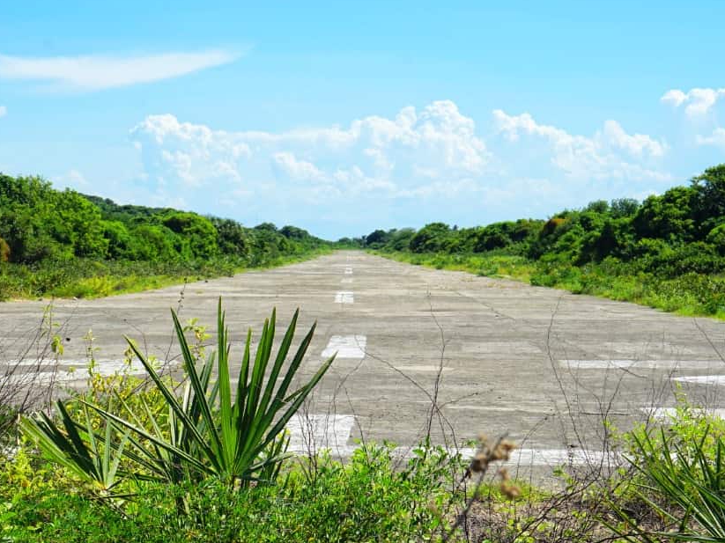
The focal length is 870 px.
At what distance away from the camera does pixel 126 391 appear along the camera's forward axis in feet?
14.2

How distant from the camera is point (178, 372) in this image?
25.9ft

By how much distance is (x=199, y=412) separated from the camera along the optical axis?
305 cm

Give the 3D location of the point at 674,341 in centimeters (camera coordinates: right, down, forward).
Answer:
(467, 107, 1349)

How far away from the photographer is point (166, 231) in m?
59.2

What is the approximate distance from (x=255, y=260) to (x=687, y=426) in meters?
56.6

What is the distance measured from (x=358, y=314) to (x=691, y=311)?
7513 mm

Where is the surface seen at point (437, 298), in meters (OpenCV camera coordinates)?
(1.99, 0.75, 23.64)

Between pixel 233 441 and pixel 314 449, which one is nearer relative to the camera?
pixel 233 441

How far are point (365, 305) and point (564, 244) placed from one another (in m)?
31.5

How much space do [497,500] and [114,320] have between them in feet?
41.1

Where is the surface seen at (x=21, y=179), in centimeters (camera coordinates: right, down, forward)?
(-2146, -578, 5312)

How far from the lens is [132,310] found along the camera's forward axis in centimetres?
1868

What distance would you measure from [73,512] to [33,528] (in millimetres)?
242

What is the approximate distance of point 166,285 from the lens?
31767mm

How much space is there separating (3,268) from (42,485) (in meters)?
25.4

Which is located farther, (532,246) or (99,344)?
(532,246)

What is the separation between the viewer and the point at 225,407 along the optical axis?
2497mm

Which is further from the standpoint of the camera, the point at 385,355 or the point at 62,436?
the point at 385,355

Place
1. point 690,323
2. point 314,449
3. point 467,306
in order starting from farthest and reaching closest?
point 467,306
point 690,323
point 314,449

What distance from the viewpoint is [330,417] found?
23.0 feet

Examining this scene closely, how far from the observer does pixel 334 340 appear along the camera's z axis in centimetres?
1338

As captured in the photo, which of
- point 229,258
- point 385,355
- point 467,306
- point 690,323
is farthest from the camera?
point 229,258
